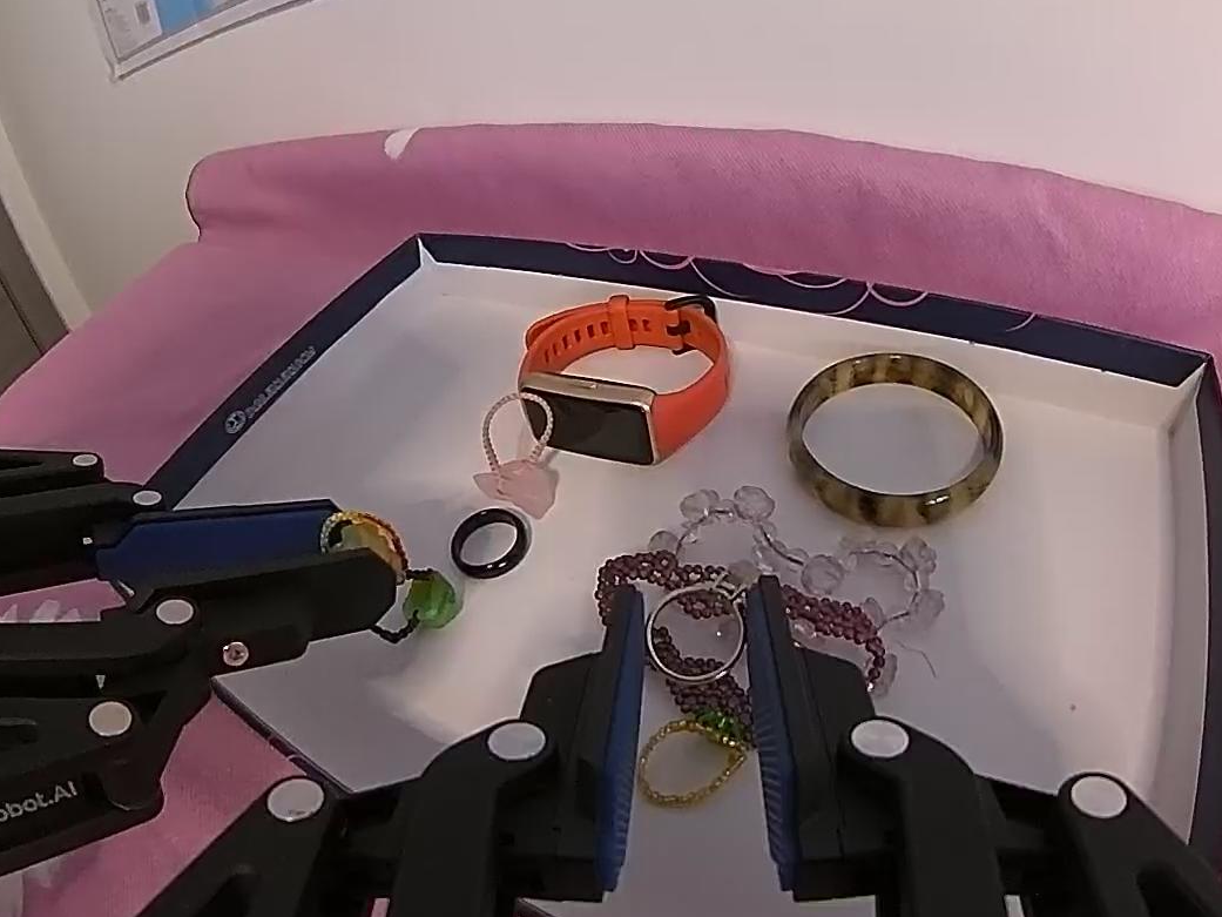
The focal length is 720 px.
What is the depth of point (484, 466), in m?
0.216
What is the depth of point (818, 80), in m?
0.258
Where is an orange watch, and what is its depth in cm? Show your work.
Pixel: (605, 418)
Opposite edges: (519, 378), (729, 381)
Span in pixels = √((729 − 519)² + (381 − 378)²) = 210 px
Physical span ≈ 6.1 cm
Distance = focal length × physical span / span in pixels = 720 × 6.1 / 210 = 20.9 cm
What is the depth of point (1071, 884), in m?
0.056
